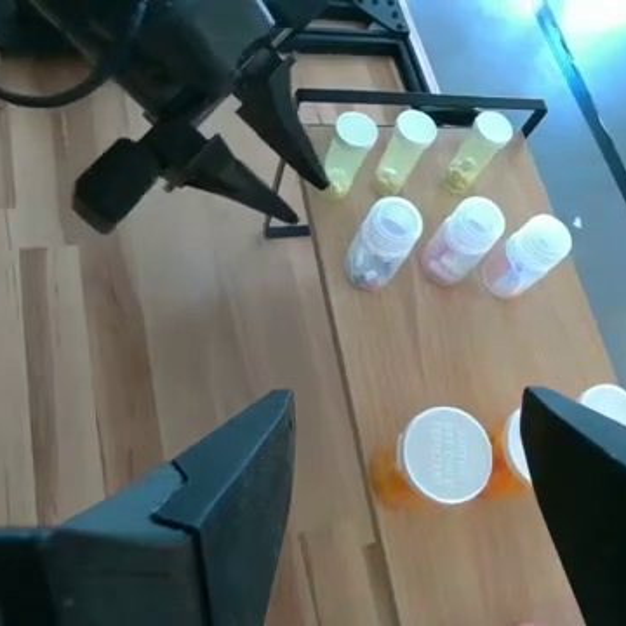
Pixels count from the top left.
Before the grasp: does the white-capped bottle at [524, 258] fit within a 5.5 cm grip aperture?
Yes.
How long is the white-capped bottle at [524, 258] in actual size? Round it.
6 cm.
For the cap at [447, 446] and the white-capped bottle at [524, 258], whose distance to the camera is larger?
The white-capped bottle.
